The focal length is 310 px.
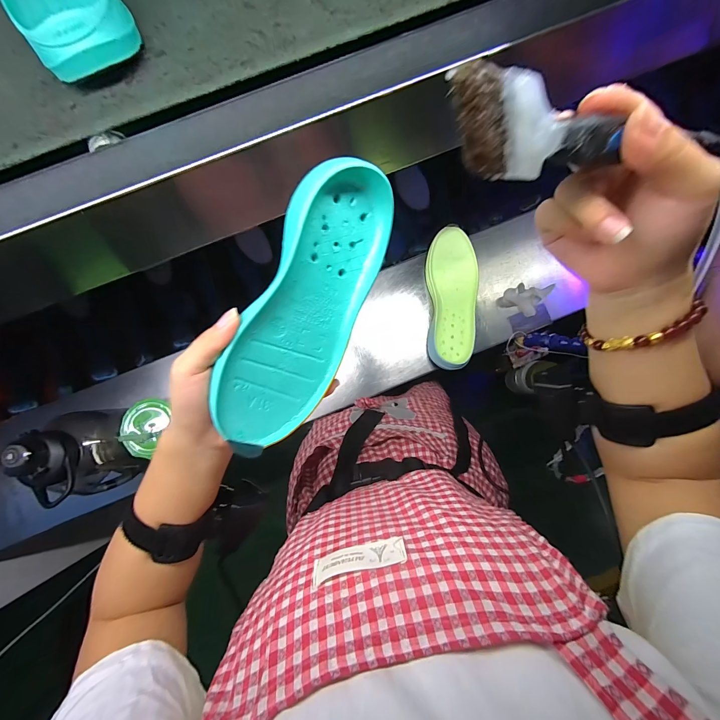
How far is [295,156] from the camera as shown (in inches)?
19.59

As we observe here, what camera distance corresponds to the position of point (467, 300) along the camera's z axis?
62.0 centimetres

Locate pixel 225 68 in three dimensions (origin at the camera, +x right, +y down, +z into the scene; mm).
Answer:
(-106, -230, 242)

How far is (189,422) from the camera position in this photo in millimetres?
218

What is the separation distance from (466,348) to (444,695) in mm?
526

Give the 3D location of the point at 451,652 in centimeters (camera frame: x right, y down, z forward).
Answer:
(4.7, 15.3, 16.0)

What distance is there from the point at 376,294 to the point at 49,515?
2.797 ft

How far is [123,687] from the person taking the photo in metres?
0.19

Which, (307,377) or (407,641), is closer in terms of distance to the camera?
(407,641)

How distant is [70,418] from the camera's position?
45.2 cm

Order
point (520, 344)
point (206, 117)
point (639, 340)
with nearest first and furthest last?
point (639, 340) < point (206, 117) < point (520, 344)

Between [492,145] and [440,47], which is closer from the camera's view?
[492,145]

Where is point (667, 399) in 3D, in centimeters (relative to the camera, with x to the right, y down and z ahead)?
(21.8, 2.8, 21.7)

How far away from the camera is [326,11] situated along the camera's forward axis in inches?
9.70

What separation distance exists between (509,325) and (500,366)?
0.16m

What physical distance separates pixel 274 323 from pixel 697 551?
305 millimetres

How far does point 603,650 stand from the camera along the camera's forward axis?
0.15 metres

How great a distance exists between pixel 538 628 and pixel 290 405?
0.656 ft

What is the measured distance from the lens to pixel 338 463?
0.41 meters

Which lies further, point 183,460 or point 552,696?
point 183,460

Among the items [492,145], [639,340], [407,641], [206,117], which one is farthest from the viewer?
[206,117]

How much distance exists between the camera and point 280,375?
24.0cm

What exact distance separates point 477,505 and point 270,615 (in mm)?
184
